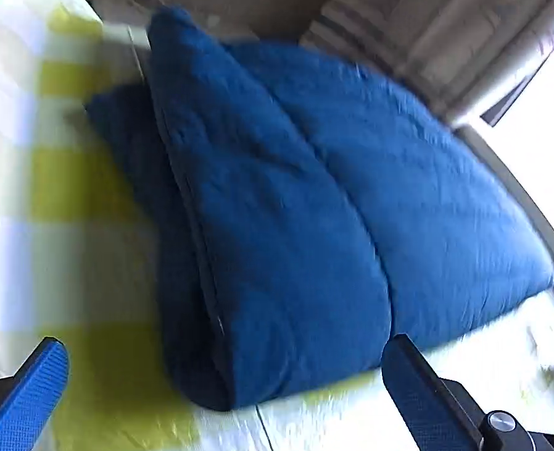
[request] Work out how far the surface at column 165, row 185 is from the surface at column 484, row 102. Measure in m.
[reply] 0.781
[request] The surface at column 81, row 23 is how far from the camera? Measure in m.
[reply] 0.297
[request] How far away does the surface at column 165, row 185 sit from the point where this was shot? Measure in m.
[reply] 0.180
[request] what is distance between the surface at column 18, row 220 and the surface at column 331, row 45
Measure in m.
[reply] 1.006
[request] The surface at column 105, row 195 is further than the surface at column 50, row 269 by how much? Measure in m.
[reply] 0.044
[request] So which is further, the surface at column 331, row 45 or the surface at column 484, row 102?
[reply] surface at column 331, row 45
